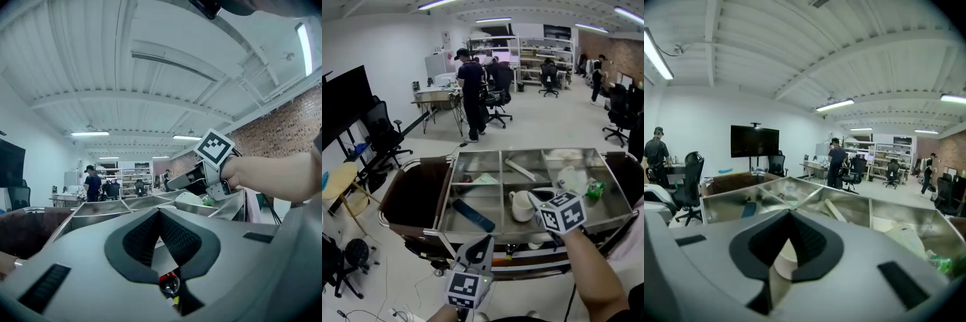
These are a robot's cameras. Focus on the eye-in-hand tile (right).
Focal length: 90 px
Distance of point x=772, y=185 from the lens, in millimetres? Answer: 431 mm.
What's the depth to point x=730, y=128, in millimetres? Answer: Close to 1898 mm.
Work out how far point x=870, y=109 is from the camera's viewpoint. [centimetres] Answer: The camera is 312.1 cm from point x=870, y=109.
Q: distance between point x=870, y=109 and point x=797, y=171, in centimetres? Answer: About 373.2 cm apart.
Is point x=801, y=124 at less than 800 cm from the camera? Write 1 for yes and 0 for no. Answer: 1
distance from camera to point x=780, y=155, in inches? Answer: 104.8 in, roughly.
